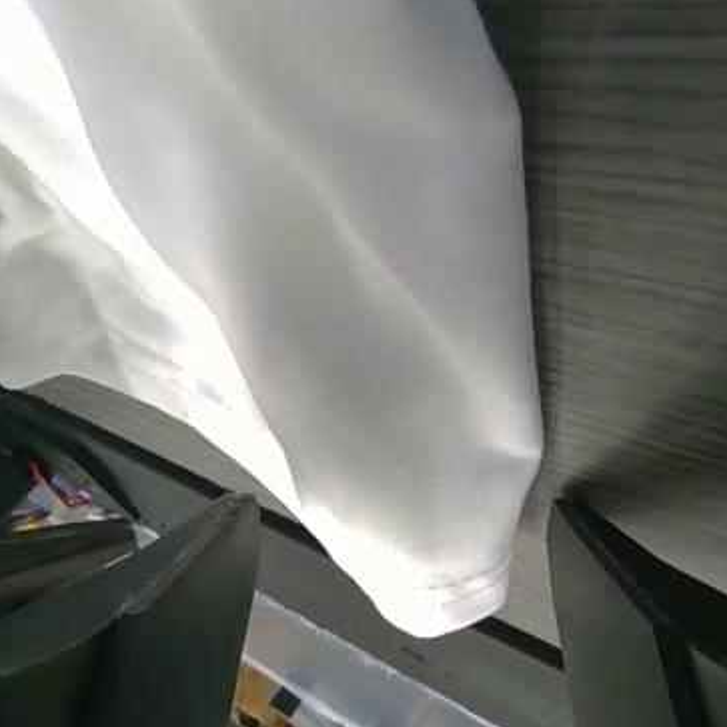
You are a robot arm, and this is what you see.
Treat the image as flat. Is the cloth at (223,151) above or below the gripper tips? Above
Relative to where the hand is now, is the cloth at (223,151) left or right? Left
